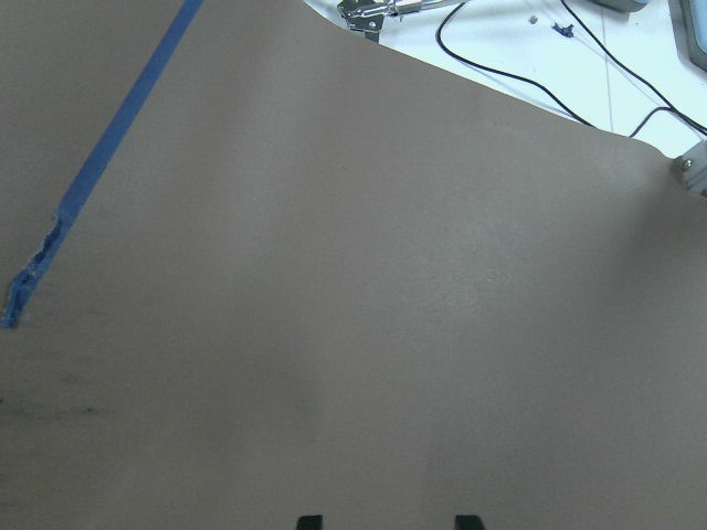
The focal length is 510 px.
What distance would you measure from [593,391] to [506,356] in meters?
0.054

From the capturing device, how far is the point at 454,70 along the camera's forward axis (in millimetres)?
538

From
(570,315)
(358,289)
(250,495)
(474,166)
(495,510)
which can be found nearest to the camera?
(250,495)

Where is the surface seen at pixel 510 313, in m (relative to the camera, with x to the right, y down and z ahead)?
(0.089, 0.025, 0.291)

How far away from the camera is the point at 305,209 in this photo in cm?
28.3

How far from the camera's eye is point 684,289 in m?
0.338

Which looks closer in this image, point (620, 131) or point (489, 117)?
point (489, 117)

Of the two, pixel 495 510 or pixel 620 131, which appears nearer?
pixel 495 510

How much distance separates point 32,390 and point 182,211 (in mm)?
104

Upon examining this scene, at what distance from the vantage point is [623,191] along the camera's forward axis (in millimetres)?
364

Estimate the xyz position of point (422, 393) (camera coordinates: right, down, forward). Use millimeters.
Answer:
(34, 62, 254)

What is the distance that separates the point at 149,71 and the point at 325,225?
136mm

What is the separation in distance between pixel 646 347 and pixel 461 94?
0.672ft

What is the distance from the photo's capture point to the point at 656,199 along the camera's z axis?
14.61 inches

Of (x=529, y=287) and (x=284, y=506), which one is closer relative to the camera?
(x=284, y=506)

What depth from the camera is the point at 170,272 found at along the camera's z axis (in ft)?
0.805

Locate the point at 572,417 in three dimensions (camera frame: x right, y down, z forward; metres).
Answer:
(0.115, 0.079, 0.271)

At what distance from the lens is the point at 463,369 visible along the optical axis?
266mm

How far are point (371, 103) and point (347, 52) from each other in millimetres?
45

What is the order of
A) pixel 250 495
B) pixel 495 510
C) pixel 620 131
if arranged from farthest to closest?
pixel 620 131, pixel 495 510, pixel 250 495

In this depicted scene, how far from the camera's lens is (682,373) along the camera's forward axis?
0.307 metres

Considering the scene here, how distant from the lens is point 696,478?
277 millimetres

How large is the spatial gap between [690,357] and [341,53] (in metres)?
0.295
